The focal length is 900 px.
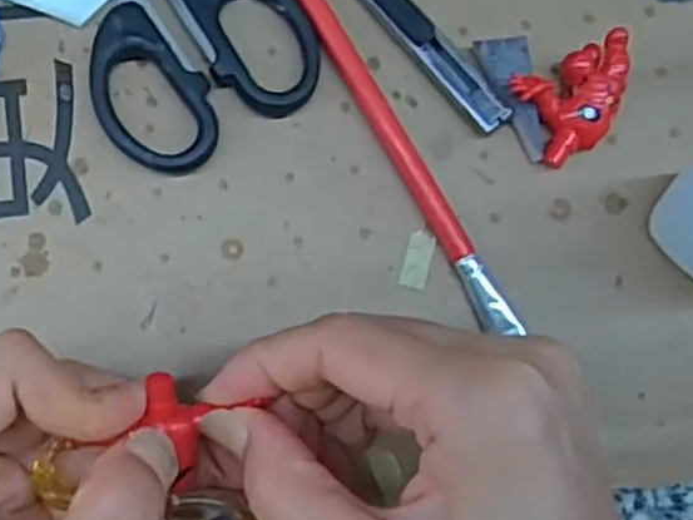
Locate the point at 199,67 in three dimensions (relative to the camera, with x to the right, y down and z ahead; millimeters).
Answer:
(-44, -57, 267)

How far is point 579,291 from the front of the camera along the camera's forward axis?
278 millimetres

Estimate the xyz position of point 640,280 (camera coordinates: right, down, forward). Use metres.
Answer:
(0.088, 0.006, 0.282)

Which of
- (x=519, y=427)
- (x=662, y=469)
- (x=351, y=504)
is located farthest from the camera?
(x=662, y=469)

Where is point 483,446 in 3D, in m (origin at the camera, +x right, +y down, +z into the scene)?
(0.027, 0.037, 0.181)

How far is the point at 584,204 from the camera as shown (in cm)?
28.4

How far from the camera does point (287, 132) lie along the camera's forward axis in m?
0.274

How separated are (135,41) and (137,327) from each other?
0.084 metres

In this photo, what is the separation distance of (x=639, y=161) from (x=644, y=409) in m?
0.076

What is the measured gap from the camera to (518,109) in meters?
0.280

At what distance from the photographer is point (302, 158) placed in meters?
0.273

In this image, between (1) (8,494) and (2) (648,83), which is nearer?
(1) (8,494)

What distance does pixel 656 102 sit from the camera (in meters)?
0.295

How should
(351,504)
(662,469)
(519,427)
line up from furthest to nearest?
1. (662,469)
2. (351,504)
3. (519,427)

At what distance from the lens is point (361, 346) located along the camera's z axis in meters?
0.202

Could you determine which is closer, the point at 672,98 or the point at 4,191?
the point at 4,191

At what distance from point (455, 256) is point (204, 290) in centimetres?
7.4

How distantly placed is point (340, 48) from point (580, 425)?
13.7 cm

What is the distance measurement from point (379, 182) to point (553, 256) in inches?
2.25

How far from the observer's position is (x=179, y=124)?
10.53 inches

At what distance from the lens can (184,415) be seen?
0.734 ft

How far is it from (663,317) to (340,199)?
0.104m

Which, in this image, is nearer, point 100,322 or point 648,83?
point 100,322
